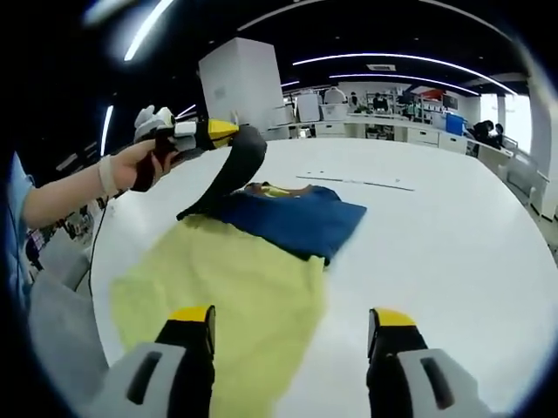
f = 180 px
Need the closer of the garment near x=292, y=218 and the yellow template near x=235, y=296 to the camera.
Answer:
the yellow template
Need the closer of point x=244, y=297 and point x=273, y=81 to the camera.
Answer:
point x=244, y=297
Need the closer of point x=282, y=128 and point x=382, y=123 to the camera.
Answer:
point x=382, y=123
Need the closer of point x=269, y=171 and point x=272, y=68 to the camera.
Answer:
point x=269, y=171
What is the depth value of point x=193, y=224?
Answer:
346 millimetres
